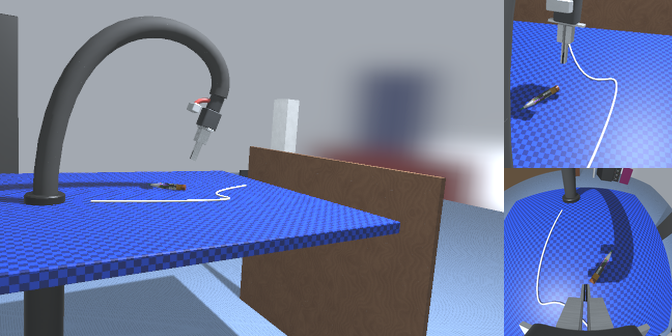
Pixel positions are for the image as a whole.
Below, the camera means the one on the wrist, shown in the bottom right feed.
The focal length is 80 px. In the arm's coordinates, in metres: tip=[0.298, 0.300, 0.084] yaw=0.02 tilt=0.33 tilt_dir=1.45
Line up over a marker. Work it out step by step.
Marker: at (600, 268)
Where the gripper would land: (583, 286)
Error right in the picture: about 0.045 m
Error up in the picture: about 0.048 m
Picture right, in the arm's axes = (cos(yaw), sin(yaw)) = (cos(0.02), sin(0.02)) = (1.000, 0.020)
Picture up, in the arm's axes = (-sin(yaw), cos(yaw)) = (-0.020, 1.000)
Move = error right * picture right + error up * picture up = 0.045 * (1.000, 0.020) + 0.048 * (-0.020, 1.000) = (0.044, 0.049) m
Target = tip + move = (0.298, 0.300) + (0.044, 0.049) = (0.342, 0.349) m
Length of the move = sqrt(0.044^2 + 0.049^2) = 0.066 m
Lined up before moving (within 0.02 m)? 0.066 >= 0.02, so no
